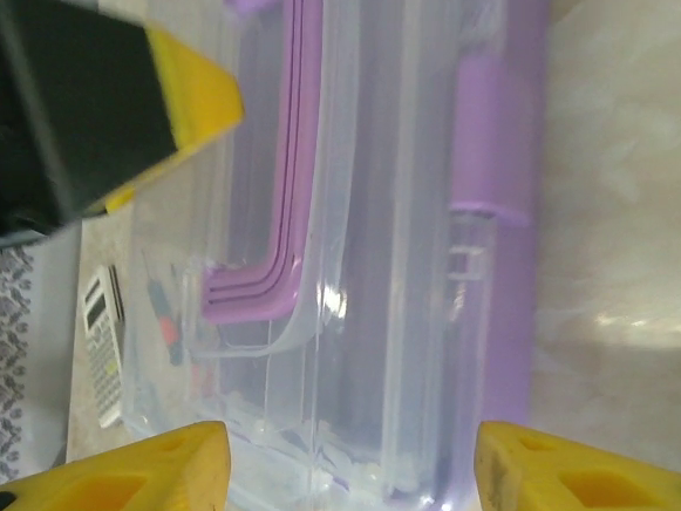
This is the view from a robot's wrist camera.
* **pixel (118,102) or the grey calculator located at (101,334) nearer camera:** pixel (118,102)
* **pixel (177,66) depth from viewpoint:** 13 cm
* **pixel (77,178) camera distance:** 12 cm
* **pixel (165,123) depth (from camera):** 13 cm
* **depth offset pixel (111,258) relative to pixel (562,434):** 35 cm
* **the grey calculator located at (101,334) distance from pixel (33,89):** 46 cm
